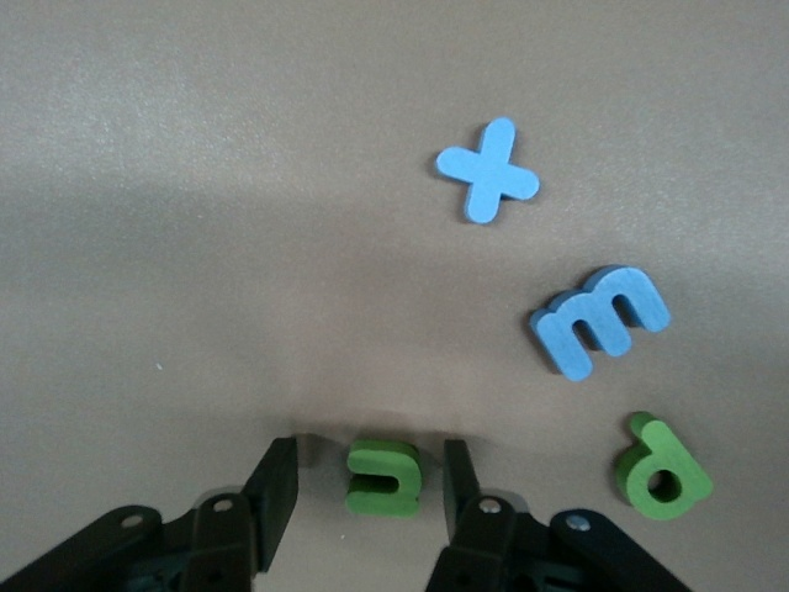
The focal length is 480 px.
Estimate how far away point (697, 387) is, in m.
0.154
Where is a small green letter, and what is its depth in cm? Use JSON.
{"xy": [385, 487], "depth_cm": 15.5}
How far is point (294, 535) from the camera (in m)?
0.165
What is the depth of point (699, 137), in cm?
14.1
